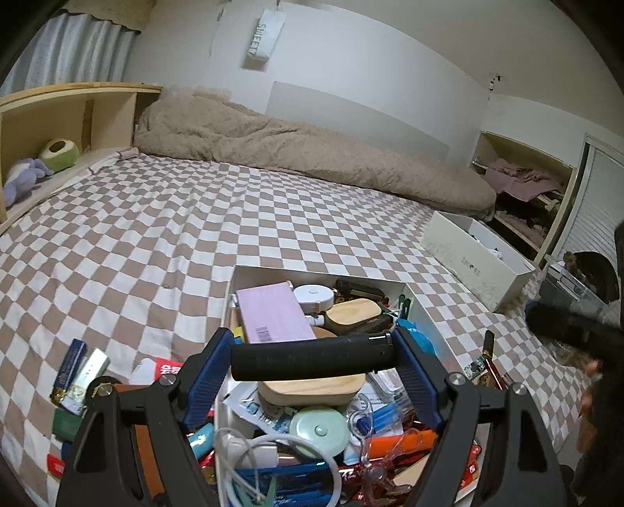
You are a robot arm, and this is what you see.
Find the distance between the checkered bed located at (x=195, y=218) and the camera. (in inches) 18.0
Is the white container located at (x=422, y=314) at a shallower depth than the black cylinder located at (x=308, y=361)? Reply YES or NO. NO
camera to point (x=327, y=450) distance pls
(in inches) 5.6
